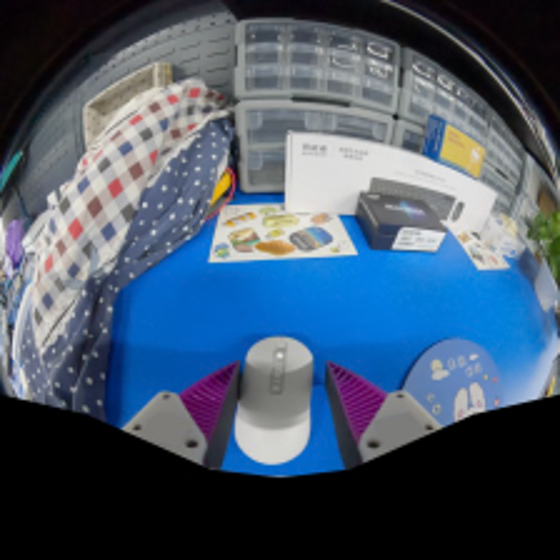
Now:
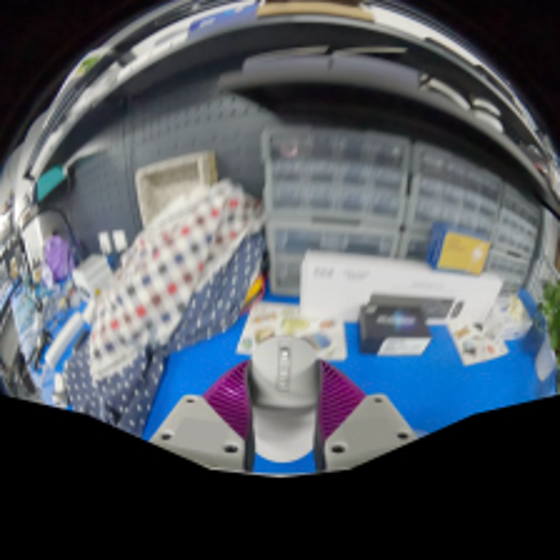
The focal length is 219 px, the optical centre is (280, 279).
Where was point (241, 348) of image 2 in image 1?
[214, 258]
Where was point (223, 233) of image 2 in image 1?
[181, 127]
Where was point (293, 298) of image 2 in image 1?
[273, 195]
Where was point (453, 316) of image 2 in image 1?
[453, 219]
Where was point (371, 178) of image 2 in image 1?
[360, 64]
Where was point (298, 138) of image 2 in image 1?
[277, 26]
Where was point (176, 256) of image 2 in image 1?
[122, 146]
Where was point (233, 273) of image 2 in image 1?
[196, 161]
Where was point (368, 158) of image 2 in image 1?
[357, 48]
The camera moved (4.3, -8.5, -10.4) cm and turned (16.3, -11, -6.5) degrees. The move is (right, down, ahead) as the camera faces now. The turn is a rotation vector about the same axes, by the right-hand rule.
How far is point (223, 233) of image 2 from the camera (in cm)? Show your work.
Match in image 1: (181, 127)
Lens distortion: too large to triangulate
Depth ≈ 47.6 cm
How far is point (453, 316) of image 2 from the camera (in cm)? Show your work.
Match in image 1: (453, 219)
Lens distortion: too large to triangulate
Depth ≈ 39.9 cm
